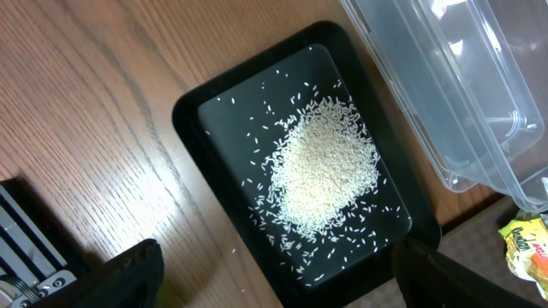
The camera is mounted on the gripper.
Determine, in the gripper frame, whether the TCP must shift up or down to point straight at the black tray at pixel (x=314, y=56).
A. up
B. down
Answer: A.
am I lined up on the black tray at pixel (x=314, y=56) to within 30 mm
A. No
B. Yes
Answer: A.
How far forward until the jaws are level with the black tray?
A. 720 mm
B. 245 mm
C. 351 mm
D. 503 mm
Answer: B.
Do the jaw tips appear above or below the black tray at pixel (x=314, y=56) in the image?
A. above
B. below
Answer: B.
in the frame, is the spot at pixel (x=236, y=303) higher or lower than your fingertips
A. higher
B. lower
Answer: B.
